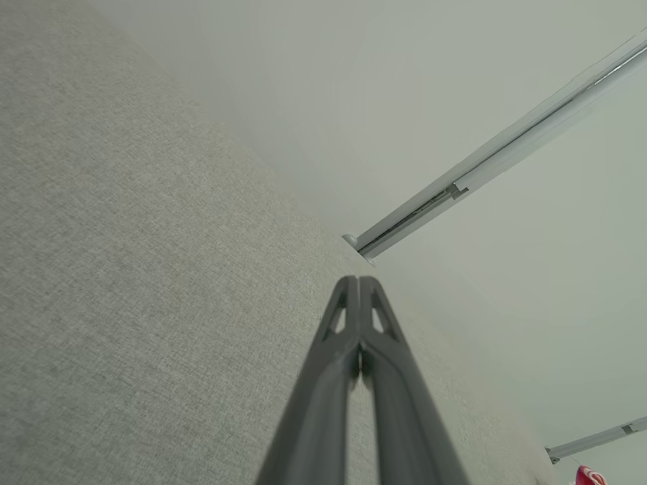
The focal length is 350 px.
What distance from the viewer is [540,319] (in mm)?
828

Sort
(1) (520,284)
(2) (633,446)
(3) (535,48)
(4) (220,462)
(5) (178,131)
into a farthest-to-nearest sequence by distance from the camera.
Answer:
(2) (633,446) > (1) (520,284) > (3) (535,48) > (5) (178,131) > (4) (220,462)

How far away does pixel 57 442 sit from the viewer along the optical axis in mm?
143

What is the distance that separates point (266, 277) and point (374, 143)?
0.500m

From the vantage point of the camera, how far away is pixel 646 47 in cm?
53.6

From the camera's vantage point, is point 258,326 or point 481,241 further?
point 481,241

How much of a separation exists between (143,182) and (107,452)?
0.170 m

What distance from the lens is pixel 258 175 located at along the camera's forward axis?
0.399 m

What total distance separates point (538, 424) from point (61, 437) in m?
1.309

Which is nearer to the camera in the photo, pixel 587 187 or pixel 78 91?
pixel 78 91

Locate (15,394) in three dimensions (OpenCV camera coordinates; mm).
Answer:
(-120, 59, 143)

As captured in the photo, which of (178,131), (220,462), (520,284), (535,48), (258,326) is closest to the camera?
(220,462)

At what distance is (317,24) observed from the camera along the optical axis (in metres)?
0.621

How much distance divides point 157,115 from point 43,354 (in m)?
0.228

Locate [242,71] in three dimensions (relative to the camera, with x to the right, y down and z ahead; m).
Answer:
(-0.147, -0.316, 0.680)

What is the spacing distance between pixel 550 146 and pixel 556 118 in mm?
51

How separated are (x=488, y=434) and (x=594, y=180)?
55.4 centimetres

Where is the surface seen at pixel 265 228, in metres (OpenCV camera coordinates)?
(-0.052, -0.013, 0.333)

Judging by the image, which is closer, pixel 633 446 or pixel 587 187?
pixel 587 187

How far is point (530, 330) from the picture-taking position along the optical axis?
0.851 meters

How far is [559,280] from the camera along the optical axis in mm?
767

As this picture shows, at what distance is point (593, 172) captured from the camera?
639 millimetres

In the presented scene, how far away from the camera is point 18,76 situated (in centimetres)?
23.9
